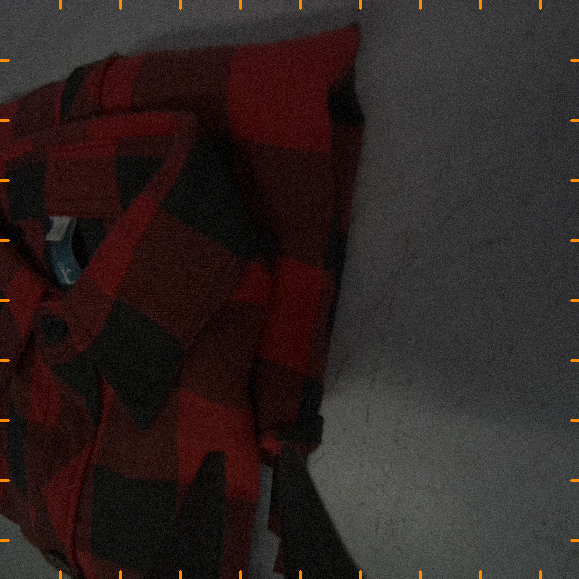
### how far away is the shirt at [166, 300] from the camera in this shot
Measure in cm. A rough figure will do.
approx. 12 cm

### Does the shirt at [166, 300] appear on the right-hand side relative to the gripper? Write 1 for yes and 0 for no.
0

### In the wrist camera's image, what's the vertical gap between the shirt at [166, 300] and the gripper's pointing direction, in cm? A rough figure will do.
3 cm up

